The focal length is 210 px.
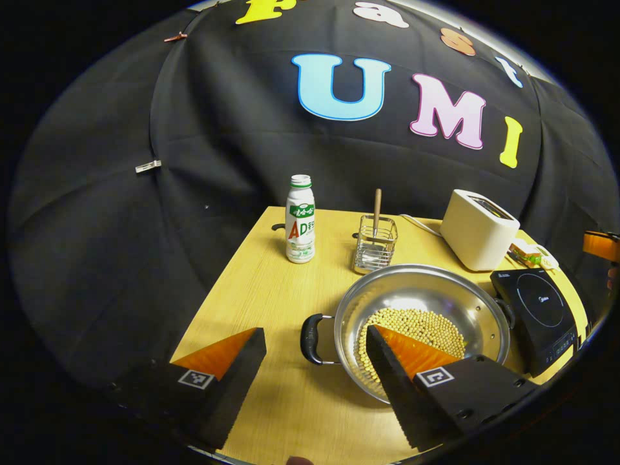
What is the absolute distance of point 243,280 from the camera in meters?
0.377

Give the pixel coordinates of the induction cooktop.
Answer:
(540, 316)

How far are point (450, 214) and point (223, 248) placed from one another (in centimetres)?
82.3

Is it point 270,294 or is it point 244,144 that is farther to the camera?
point 244,144

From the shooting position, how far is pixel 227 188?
680 mm

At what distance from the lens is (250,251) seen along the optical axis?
464mm

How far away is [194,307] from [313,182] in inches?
28.68

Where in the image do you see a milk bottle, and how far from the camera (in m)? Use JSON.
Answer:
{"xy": [300, 219], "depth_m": 0.381}

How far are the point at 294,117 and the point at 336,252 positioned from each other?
19.45 inches

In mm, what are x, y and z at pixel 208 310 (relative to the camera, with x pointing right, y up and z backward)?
(-171, -146, -300)

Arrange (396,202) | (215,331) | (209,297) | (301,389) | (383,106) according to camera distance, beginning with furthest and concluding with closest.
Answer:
(396,202) > (383,106) > (209,297) > (215,331) > (301,389)

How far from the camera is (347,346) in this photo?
22.7 cm

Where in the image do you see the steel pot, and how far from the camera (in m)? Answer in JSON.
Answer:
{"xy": [422, 323], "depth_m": 0.274}

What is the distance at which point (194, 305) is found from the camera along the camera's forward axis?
709 mm

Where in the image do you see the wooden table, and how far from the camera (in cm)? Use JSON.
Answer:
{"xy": [262, 284], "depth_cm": 37.4}

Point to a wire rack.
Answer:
(375,245)

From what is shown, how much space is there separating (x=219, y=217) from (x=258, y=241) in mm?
330

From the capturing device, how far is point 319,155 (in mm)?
667

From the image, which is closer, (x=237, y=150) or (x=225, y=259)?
(x=237, y=150)

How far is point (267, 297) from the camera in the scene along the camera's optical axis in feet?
1.136

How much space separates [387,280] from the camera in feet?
1.002

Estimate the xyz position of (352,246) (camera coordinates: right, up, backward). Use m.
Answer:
(0.105, -0.039, -0.515)

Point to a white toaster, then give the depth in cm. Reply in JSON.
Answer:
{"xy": [478, 229], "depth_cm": 38.3}
